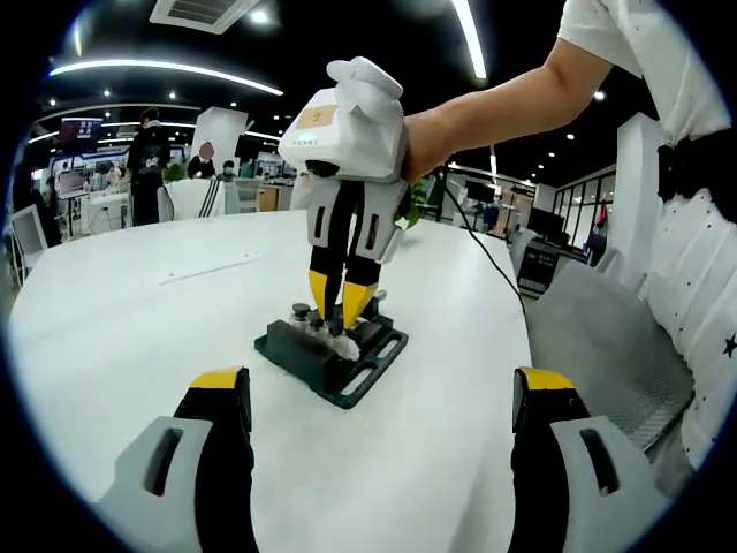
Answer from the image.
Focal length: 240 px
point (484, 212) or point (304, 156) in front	Point (304, 156).
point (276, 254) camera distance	590 millimeters.
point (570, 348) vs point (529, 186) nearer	Point (570, 348).
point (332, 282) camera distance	214 millimeters.
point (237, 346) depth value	249 millimeters.
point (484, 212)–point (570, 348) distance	4509 millimeters.
